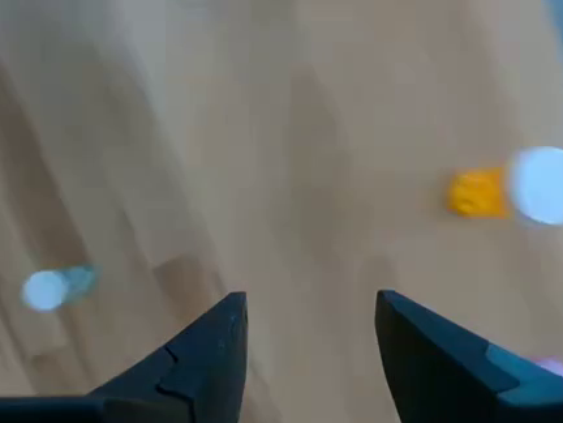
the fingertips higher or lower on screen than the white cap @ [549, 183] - lower
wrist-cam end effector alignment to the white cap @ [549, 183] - 8.3 cm right, 2.2 cm up
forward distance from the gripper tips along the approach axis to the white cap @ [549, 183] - 4.6 cm
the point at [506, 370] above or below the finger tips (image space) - below
